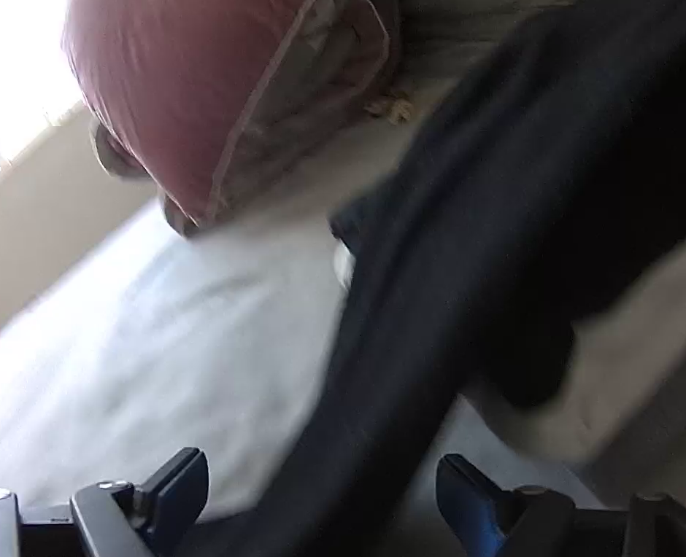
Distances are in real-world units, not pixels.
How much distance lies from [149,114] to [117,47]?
108 millimetres

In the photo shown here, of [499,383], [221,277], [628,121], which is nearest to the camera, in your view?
[628,121]

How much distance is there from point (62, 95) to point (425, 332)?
260.2 centimetres

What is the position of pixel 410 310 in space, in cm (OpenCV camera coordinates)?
(1.8, 0.9, 14.4)

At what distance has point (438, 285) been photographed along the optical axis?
0.14 metres

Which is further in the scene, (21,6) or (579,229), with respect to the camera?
(21,6)

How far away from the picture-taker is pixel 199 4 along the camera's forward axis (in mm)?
519

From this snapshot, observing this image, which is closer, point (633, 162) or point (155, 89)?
point (633, 162)

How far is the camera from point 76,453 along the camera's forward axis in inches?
16.43

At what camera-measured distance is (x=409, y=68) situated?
2.474 feet

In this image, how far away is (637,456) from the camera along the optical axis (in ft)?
0.49

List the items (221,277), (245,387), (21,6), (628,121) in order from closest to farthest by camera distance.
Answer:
(628,121) < (245,387) < (221,277) < (21,6)

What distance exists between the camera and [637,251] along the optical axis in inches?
4.64

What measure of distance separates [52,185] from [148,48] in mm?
1946

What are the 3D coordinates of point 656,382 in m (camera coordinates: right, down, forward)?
(0.094, 0.029, 0.141)

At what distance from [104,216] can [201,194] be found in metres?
1.86

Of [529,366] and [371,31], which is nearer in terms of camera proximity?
[529,366]

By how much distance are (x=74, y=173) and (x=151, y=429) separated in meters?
2.19

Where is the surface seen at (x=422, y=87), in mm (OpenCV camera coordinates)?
(103, -250, 671)

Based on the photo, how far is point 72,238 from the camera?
2.26 m

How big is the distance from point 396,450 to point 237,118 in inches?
21.05

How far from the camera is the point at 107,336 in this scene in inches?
25.38

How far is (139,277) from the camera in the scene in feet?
2.60
